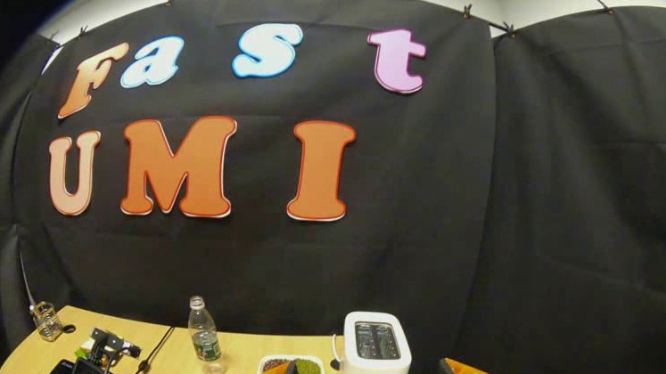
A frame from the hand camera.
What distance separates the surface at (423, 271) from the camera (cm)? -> 76.0 centimetres
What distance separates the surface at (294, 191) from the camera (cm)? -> 67.5 centimetres
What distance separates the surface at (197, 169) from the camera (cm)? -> 62.0 centimetres
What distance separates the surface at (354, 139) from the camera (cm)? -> 67.4 centimetres
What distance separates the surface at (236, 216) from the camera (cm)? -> 66.0 centimetres
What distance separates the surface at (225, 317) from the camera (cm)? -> 70.8 centimetres
